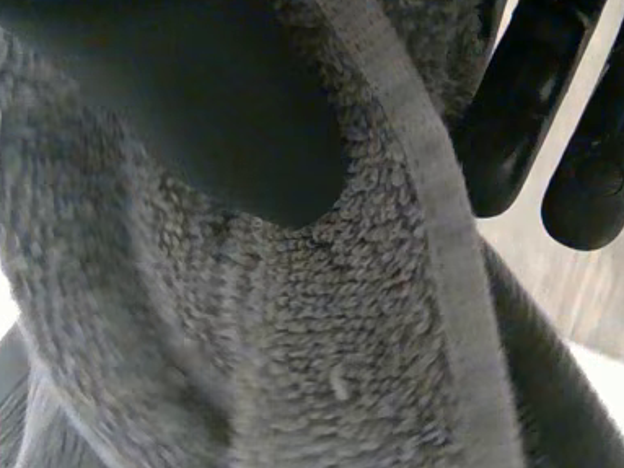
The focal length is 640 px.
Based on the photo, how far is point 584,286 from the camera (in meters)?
0.595

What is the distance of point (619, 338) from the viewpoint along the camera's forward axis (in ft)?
1.888

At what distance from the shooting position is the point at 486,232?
2.160 feet

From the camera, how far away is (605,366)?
567 millimetres

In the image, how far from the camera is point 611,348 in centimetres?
58.1

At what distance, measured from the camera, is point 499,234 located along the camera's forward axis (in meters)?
0.648
